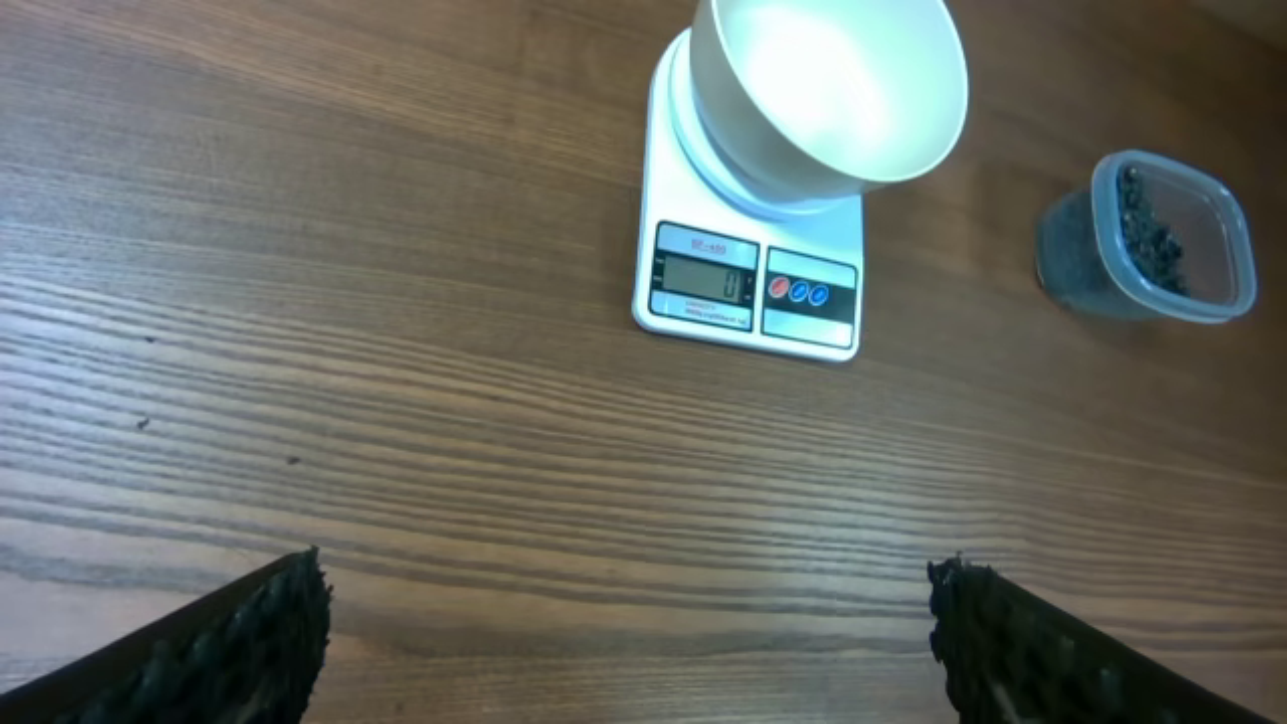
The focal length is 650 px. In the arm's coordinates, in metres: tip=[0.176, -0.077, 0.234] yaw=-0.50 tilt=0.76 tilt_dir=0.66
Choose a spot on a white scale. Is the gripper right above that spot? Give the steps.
White scale: at (749, 278)
Going straight down, the gripper lands at: (463, 538)
Gap right in the picture: about 0.153 m
Gap up in the picture: about 0.150 m
Picture right, in the arm's axes = (cos(yaw), sin(yaw)) = (cos(-0.50), sin(-0.50)) = (0.878, -0.479)
Picture up, in the arm's axes = (-sin(yaw), cos(yaw)) = (0.479, 0.878)
Move = gap right * picture right + gap up * picture up = 0.153 * (0.878, -0.479) + 0.150 * (0.479, 0.878) = (0.206, 0.058) m
Target = tip + move = (0.176, -0.077) + (0.206, 0.058) = (0.382, -0.019) m
Distance to move = sqrt(0.206^2 + 0.058^2) = 0.214 m
Lined up (within 0.02 m)? 0.214 >= 0.02, so no
